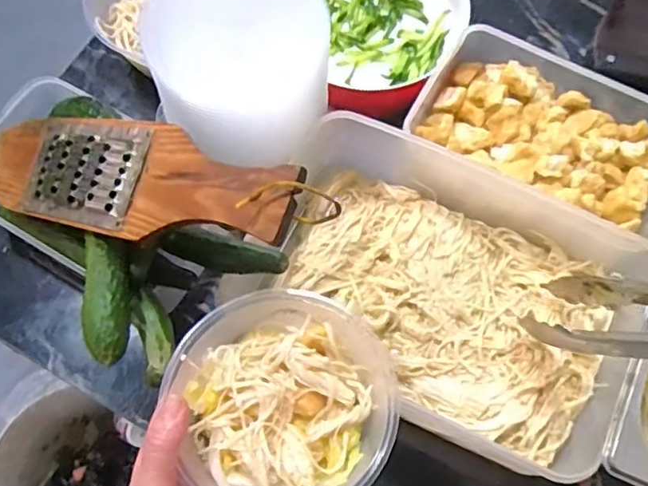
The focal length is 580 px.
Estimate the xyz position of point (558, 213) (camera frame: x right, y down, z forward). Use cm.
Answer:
(20.5, -2.3, 52.2)

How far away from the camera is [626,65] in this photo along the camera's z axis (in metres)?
0.601

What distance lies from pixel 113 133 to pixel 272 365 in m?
0.216

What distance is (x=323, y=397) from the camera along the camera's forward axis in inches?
14.50

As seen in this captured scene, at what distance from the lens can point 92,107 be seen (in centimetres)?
51.6

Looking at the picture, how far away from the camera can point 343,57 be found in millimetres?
658

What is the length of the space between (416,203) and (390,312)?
11.5 centimetres

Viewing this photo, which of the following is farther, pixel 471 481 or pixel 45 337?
pixel 45 337

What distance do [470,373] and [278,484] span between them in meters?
0.207

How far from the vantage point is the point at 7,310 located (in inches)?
22.01

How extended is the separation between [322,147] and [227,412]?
306mm

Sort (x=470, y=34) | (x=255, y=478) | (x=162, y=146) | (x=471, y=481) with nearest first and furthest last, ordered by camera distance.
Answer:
1. (x=255, y=478)
2. (x=162, y=146)
3. (x=471, y=481)
4. (x=470, y=34)

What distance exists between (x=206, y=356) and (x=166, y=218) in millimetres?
95

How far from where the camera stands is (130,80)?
2.112 feet

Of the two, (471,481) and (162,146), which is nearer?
(162,146)

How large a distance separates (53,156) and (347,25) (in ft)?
1.181

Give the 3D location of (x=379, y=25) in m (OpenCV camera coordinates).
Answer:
(0.060, -0.236, 0.679)

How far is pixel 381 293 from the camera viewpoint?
0.522m

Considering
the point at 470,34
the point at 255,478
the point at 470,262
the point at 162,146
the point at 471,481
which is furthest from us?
the point at 470,34

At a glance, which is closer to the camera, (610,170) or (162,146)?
(162,146)

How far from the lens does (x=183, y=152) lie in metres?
0.400

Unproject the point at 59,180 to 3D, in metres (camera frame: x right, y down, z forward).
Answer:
(-0.203, -0.045, 0.454)

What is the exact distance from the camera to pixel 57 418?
1.016m
